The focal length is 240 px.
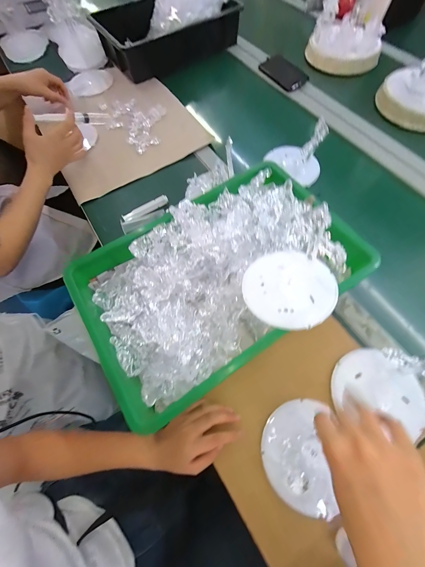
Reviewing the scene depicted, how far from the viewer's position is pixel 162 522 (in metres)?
0.402

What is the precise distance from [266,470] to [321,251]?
0.301 m

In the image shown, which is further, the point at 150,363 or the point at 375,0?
the point at 375,0

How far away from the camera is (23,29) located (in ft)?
2.816

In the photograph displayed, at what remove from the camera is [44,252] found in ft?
1.911

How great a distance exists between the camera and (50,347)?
2.293 ft

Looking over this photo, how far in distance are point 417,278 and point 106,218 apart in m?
0.998

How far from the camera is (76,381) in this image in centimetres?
80.5

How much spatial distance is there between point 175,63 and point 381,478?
3.326 feet

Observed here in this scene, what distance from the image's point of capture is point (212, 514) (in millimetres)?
428

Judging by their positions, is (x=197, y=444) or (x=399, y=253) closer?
(x=197, y=444)

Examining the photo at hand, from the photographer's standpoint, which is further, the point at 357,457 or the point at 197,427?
the point at 197,427

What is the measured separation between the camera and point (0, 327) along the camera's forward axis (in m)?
0.639

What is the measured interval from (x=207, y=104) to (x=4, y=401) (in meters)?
1.146

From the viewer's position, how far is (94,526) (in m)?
0.346

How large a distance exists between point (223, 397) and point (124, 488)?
22.6 centimetres

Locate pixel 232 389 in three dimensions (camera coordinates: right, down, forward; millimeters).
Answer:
(31, 165, 379)

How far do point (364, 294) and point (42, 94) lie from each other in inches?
41.12

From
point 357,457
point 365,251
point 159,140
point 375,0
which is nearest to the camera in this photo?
point 357,457

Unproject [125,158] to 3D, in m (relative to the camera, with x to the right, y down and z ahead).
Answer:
(-0.228, -0.329, 0.637)

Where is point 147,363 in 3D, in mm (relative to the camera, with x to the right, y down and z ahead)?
(-95, 117, 357)

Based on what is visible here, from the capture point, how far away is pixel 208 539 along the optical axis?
1.344ft

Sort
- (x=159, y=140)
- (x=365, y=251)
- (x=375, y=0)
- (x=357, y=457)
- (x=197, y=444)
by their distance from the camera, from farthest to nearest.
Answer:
1. (x=375, y=0)
2. (x=159, y=140)
3. (x=365, y=251)
4. (x=197, y=444)
5. (x=357, y=457)
